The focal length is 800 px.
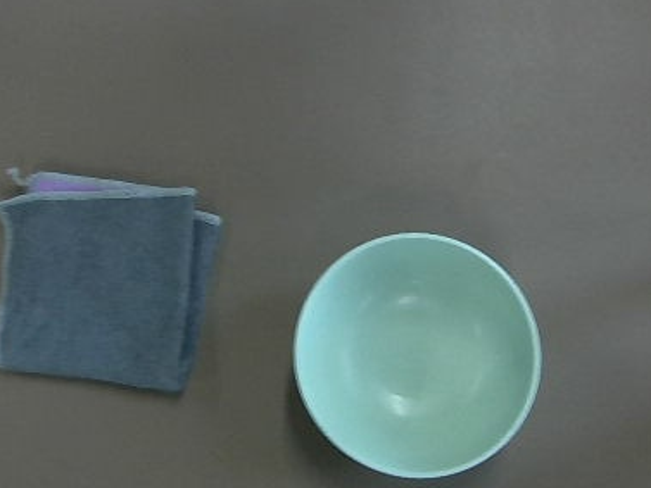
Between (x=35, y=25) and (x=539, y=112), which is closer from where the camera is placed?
(x=539, y=112)

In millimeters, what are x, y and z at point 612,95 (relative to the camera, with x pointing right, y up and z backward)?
(181, 94, -504)

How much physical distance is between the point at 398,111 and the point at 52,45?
0.769 feet

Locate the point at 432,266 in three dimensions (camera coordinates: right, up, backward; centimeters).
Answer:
(6.2, -1.3, -46.3)

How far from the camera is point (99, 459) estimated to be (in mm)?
498

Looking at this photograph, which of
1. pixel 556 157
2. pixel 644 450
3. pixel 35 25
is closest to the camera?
pixel 644 450

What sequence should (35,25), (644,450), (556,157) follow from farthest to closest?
1. (35,25)
2. (556,157)
3. (644,450)

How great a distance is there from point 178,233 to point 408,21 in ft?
0.662

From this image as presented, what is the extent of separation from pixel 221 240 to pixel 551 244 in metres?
0.208

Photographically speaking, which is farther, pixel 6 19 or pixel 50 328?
pixel 6 19

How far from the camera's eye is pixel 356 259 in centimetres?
45.4

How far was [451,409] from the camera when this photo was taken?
470 millimetres

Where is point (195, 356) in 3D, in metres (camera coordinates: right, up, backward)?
(-0.081, -0.071, -0.502)

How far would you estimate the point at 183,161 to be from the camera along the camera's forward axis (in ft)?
1.711

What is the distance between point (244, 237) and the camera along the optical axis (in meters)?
0.511

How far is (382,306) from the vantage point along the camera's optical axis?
0.483m

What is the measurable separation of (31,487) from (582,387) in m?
0.346

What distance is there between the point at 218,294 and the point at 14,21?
0.232 meters

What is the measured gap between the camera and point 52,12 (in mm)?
544

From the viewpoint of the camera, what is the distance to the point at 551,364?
48.3cm

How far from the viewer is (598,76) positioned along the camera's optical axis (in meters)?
0.506

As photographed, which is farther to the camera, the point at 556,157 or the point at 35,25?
the point at 35,25

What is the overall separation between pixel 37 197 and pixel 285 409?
207 mm
